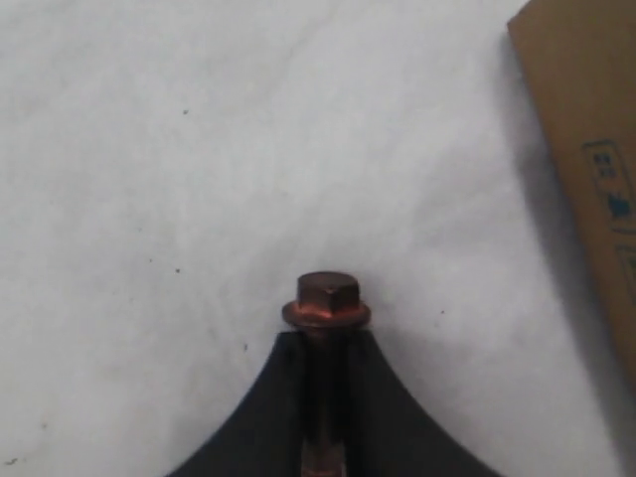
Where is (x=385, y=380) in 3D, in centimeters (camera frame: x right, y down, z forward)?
(1.1, 2.9, 8.5)

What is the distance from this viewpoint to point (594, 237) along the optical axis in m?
0.110

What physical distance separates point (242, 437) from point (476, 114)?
90mm

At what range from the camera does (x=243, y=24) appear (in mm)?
117

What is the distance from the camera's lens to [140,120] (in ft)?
0.389

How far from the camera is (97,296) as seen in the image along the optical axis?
0.401 ft

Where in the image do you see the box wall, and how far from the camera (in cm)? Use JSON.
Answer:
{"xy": [596, 179], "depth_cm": 10.2}

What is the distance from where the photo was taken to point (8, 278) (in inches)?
4.80

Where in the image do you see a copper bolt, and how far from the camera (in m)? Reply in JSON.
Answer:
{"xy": [327, 299], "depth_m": 0.103}

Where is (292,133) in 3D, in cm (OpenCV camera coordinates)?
(-0.8, -2.1, 11.9)

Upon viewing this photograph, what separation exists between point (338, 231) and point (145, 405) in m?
0.067

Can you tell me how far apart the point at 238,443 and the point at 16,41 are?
0.357 ft

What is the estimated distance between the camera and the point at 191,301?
12.2cm

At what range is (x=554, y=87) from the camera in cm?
10.5

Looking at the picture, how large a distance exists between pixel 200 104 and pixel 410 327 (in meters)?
0.076

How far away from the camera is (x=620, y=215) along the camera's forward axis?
0.098 metres
